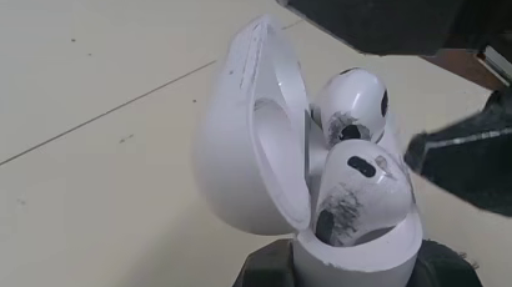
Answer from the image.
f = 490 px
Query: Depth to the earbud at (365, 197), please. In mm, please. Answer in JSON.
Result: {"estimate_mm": 71}
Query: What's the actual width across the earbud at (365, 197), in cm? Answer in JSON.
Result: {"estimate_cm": 1.4}
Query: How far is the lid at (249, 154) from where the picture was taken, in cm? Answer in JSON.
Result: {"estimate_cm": 6.5}
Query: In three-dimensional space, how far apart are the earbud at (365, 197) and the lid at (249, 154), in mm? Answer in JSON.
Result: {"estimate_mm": 18}
